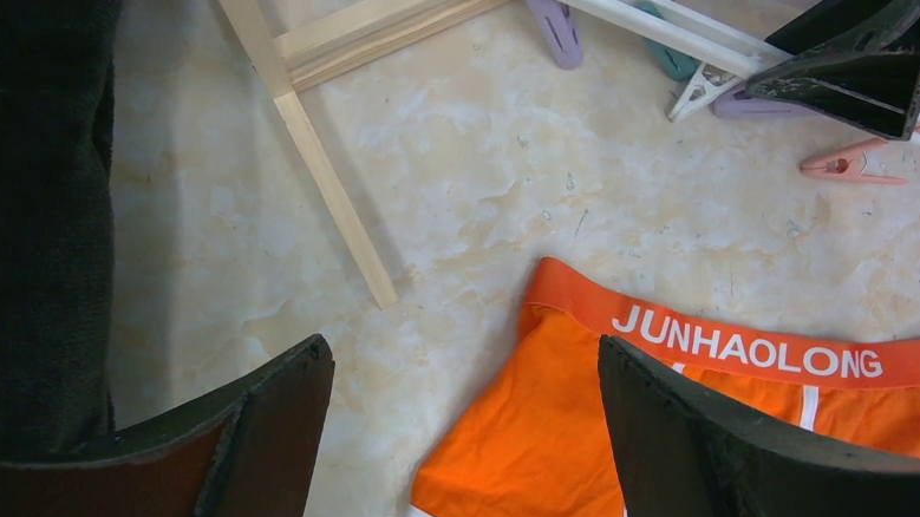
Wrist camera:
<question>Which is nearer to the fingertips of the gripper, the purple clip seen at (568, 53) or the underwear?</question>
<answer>The underwear is nearer.</answer>
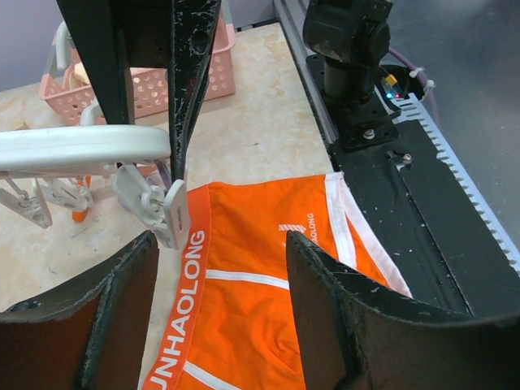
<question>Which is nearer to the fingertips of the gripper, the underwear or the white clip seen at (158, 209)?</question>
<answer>The white clip is nearer.</answer>
